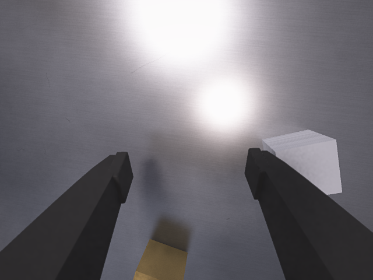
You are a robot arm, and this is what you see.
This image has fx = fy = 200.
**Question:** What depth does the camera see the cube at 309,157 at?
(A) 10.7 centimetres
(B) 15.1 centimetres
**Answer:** (A) 10.7 centimetres

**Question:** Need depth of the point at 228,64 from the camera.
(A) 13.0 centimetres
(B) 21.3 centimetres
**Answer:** (A) 13.0 centimetres

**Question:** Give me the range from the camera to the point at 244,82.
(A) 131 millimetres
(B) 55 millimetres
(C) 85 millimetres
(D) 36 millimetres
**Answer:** (A) 131 millimetres

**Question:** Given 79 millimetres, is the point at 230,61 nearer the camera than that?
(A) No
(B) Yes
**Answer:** (A) No

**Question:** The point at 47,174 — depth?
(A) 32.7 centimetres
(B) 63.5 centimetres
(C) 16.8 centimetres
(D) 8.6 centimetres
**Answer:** (C) 16.8 centimetres

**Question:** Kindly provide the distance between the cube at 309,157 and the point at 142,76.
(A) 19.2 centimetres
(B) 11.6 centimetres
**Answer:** (B) 11.6 centimetres

